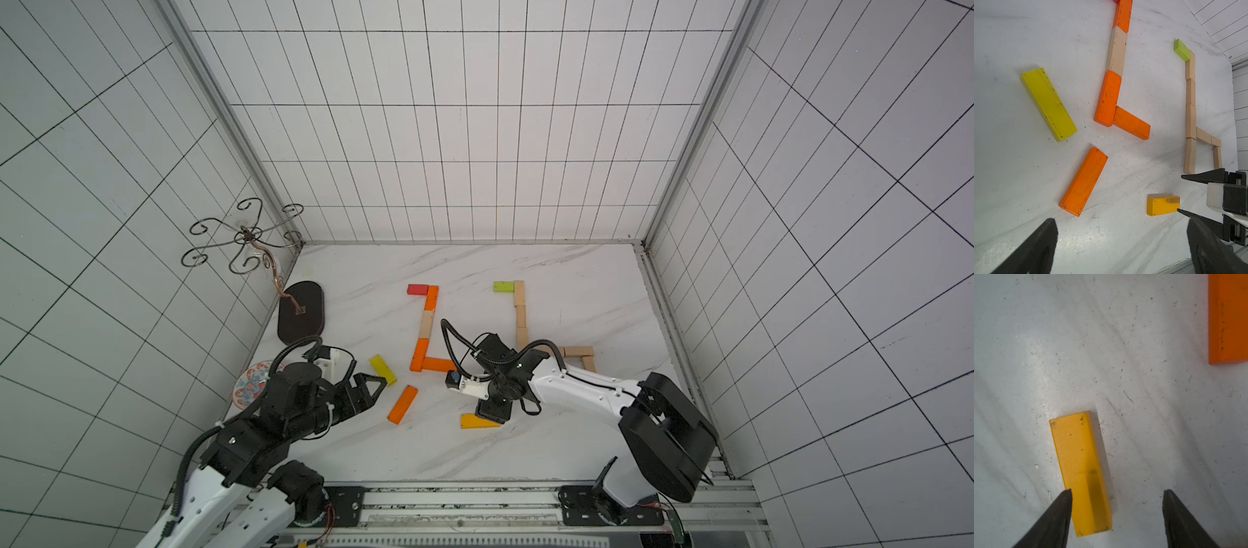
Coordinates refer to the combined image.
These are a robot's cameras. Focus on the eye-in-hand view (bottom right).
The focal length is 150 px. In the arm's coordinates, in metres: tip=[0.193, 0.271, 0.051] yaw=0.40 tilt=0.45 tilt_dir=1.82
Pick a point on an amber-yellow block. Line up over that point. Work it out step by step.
Amber-yellow block: at (1081, 470)
Where the gripper would land: (1114, 472)
Offset right in the picture ~ -0.027 m
Offset up in the picture ~ 0.006 m
Picture right, in the arm's axes = (cos(yaw), sin(yaw)) = (cos(0.40), sin(0.40)) = (0.921, 0.389)
Picture up, in the arm's axes = (-sin(yaw), cos(yaw)) = (-0.389, 0.921)
Move = offset right * picture right + offset up * picture up = -0.027 * (0.921, 0.389) + 0.006 * (-0.389, 0.921) = (-0.027, -0.005) m
Goal = tip + move = (0.193, 0.271) + (-0.027, -0.005) = (0.166, 0.266) m
Length of the move = sqrt((-0.027)**2 + (-0.005)**2) = 0.027 m
Lined up to begin with (within 0.02 m)? 0.027 >= 0.02, so no
